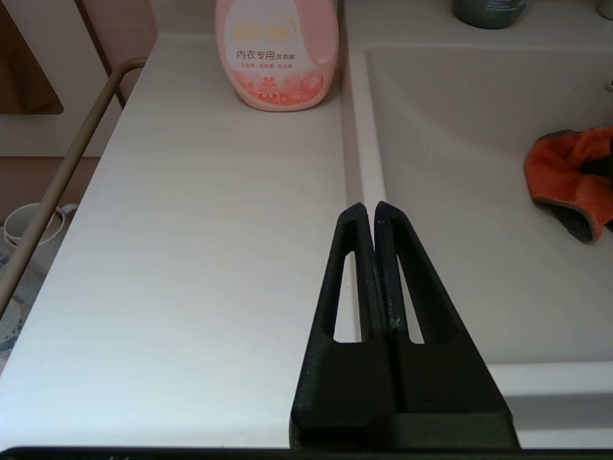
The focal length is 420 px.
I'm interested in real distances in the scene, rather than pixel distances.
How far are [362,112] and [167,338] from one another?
0.786 feet

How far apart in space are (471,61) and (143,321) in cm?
41.4

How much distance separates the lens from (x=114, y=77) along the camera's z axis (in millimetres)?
553

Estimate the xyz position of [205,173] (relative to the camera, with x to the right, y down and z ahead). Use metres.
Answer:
(-0.096, -0.054, 0.407)

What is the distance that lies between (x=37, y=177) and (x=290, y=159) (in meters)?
0.583

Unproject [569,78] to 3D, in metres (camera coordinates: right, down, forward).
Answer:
(0.297, -0.171, 0.445)

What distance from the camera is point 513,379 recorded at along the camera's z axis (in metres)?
0.213

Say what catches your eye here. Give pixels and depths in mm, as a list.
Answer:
- worktop (193, 243): 359 mm

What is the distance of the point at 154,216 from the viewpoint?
1.237 feet

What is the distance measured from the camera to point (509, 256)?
38.9cm

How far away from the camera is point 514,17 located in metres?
0.447

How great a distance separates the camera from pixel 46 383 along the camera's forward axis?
0.948ft

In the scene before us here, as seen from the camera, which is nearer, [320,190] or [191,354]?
[191,354]

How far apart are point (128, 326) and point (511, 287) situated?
32.7 cm

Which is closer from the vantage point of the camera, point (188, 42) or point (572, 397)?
point (572, 397)

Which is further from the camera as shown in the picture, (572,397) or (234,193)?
(234,193)

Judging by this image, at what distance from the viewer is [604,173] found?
0.398 m

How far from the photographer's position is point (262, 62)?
40.9cm
